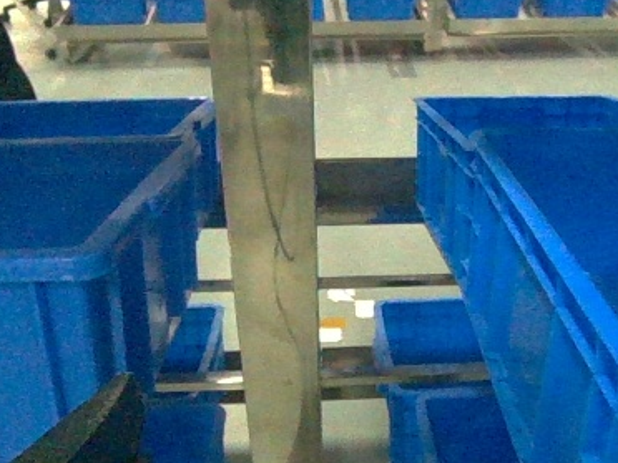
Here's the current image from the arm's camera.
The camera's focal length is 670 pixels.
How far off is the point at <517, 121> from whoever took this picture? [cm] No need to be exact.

106

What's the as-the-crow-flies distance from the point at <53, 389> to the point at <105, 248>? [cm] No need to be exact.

10

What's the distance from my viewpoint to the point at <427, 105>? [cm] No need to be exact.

97

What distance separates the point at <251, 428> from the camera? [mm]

352

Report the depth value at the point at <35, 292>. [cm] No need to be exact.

41

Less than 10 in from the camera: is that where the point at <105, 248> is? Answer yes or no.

no

